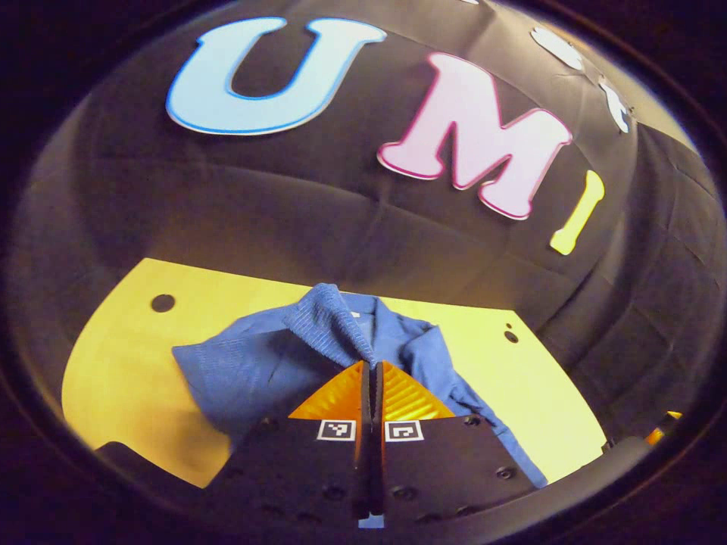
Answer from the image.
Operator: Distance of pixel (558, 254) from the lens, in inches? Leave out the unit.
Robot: 18.3
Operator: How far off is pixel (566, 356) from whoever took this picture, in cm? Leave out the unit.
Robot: 52.9
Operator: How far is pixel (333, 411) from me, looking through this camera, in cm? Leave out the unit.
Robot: 8.5
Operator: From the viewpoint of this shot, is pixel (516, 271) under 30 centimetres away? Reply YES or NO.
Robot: NO.
